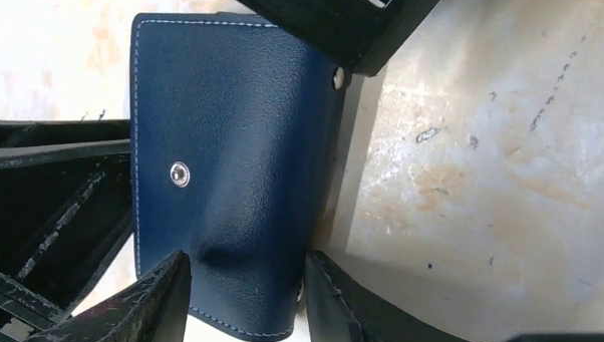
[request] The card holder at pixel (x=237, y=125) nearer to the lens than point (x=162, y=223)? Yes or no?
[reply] Yes
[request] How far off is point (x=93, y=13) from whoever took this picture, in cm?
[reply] Approximately 26.6 cm
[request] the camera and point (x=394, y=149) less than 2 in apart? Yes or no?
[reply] No
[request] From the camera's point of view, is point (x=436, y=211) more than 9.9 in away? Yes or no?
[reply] No
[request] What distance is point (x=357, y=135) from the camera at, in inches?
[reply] Approximately 5.5 in
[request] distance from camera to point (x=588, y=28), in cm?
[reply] Approximately 10.0 cm
